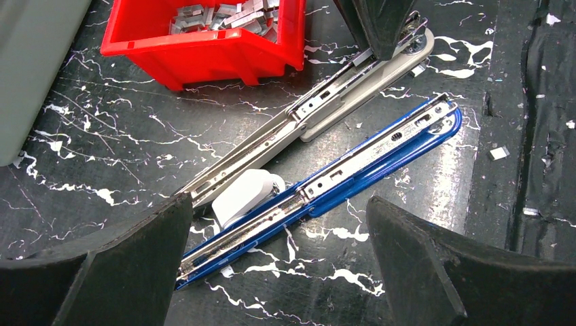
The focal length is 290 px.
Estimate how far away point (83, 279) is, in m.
0.07
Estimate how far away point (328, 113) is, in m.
0.26
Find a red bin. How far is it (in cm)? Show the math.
Location: (197, 57)
Edges: (102, 45), (303, 45)
Size in pixels = 303 - 102 = 201 px
Physical size ≈ 18.5 cm
Distance from the camera = focal length × physical size / size in pixels = 290 × 18.5 / 201 = 26.7 cm
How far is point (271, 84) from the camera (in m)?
0.30
